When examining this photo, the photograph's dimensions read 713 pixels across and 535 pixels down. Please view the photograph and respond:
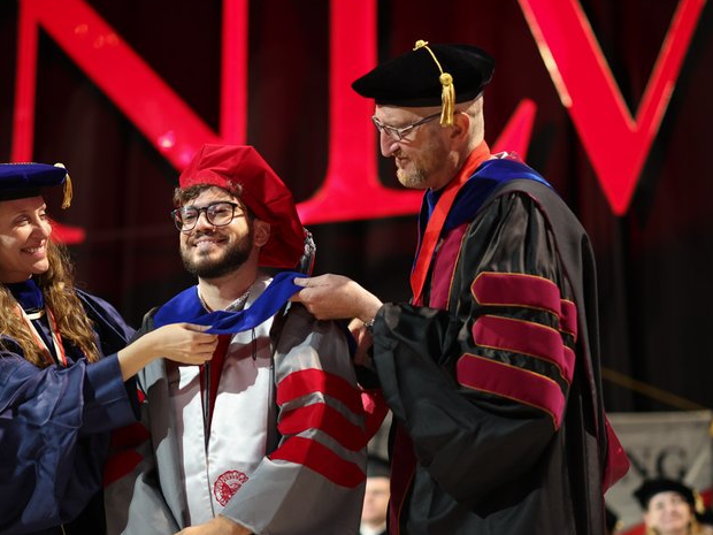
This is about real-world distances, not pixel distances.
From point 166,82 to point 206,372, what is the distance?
13.6 ft

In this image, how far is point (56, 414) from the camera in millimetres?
2734

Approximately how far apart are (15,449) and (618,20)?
4042mm

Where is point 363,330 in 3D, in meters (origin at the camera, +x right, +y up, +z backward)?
(0.01, -0.13, -2.74)

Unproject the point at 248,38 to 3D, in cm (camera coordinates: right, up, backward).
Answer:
(-52, 109, -662)

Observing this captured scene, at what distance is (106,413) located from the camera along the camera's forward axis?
2.73m

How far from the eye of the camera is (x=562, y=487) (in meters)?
2.49

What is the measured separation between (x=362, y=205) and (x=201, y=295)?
3.30 metres

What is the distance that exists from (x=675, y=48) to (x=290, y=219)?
334cm

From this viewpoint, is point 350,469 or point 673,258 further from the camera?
point 673,258

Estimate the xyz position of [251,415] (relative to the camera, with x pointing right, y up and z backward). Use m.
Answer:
(-0.21, -0.29, -2.71)

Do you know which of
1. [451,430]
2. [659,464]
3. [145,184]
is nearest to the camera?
[451,430]

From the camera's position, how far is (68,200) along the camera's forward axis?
3.24 metres

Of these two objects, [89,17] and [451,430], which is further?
[89,17]

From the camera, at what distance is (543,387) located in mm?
2423

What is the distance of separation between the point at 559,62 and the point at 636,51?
0.33m

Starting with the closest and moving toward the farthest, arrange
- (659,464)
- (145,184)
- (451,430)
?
1. (451,430)
2. (659,464)
3. (145,184)

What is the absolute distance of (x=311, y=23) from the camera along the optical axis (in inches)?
258

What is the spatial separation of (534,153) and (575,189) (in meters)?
0.24

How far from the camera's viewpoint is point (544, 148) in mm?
5975

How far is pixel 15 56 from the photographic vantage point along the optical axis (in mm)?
7008

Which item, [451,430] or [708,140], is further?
[708,140]

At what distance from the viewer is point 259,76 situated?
21.5 feet
